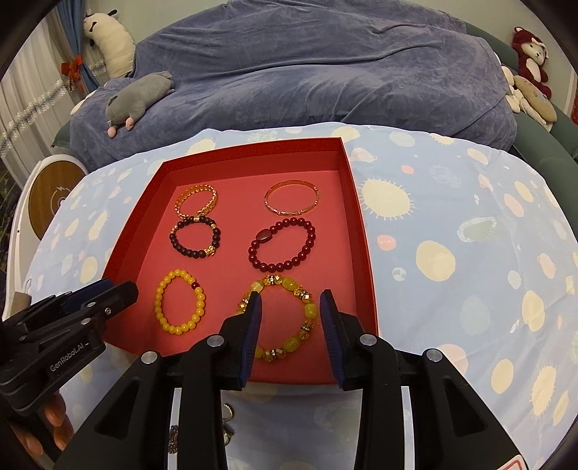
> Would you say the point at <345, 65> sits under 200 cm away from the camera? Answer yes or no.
Yes
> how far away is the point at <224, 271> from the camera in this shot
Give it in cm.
~20.9 cm
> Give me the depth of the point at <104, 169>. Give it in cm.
~42.4 cm
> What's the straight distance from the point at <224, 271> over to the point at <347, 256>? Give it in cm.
~11.8 cm
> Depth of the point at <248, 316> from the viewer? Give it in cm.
~9.4 cm
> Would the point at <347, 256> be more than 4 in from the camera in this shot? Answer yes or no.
Yes
